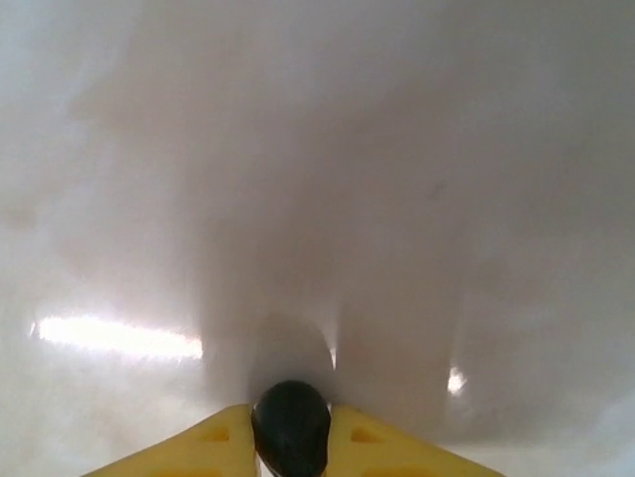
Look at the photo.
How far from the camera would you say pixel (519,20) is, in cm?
The distance between the camera and pixel (519,20) comes out to 6.5 cm.
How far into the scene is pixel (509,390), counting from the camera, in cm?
Relative to the camera, pixel (509,390) sits at a depth of 8.7 cm.
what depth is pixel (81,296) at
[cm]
The range from the camera to pixel (81,296) is 8.6 cm.
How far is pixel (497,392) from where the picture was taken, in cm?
The range from the camera to pixel (497,392) is 8.8 cm.
